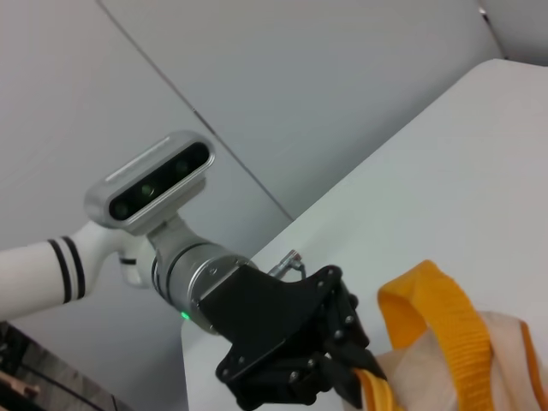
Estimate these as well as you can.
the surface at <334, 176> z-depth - 86.0 cm
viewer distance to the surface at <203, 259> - 32.7 cm
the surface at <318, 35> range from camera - 75.9 cm
